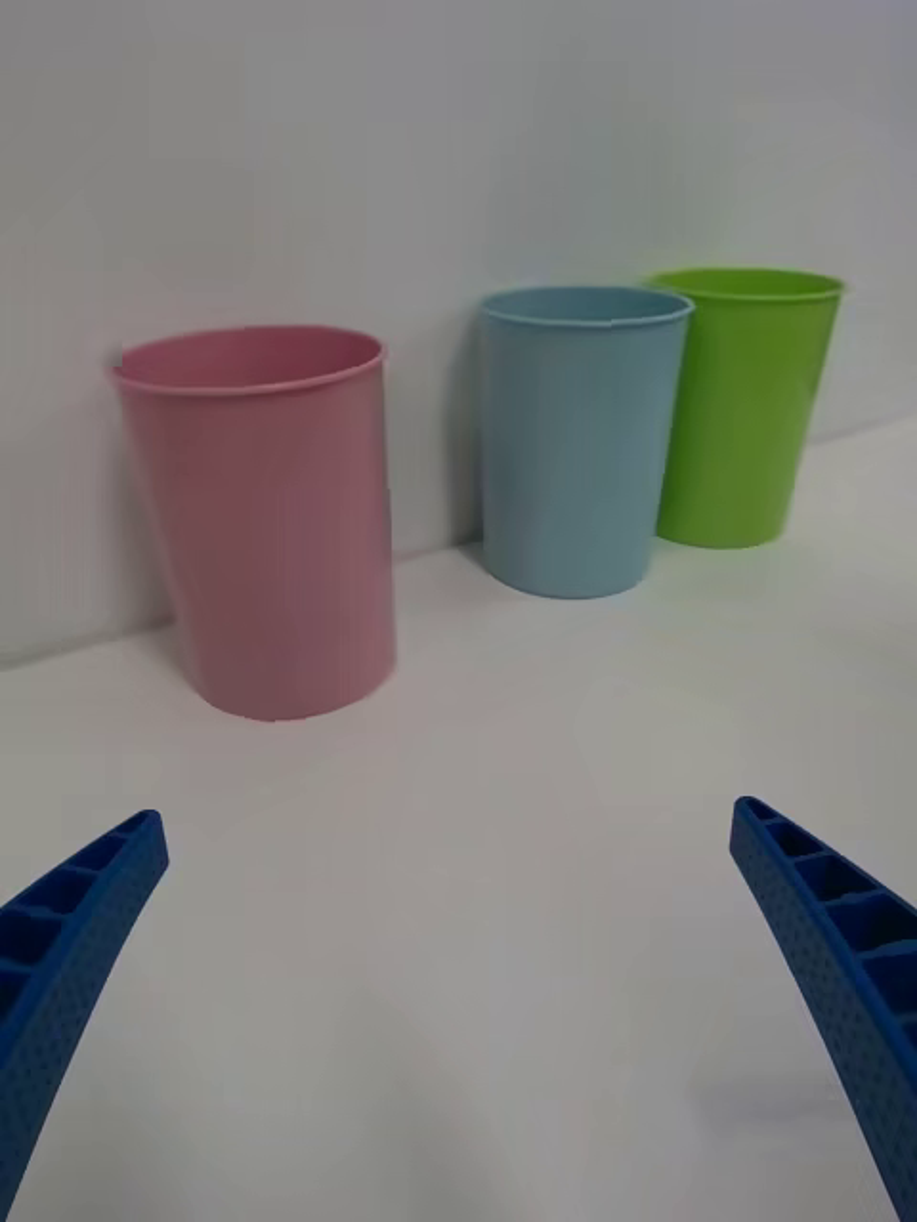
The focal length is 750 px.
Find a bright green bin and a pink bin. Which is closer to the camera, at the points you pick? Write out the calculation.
Bright green bin: at (734, 405), depth ~ 61.7 cm
Pink bin: at (262, 520), depth ~ 41.9 cm
Depths: 41.9 < 61.7
Answer: pink bin
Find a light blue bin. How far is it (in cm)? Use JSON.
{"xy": [577, 440], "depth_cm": 54.9}
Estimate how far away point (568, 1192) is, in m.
0.258
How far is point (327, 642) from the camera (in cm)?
47.7
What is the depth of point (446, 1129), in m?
0.279
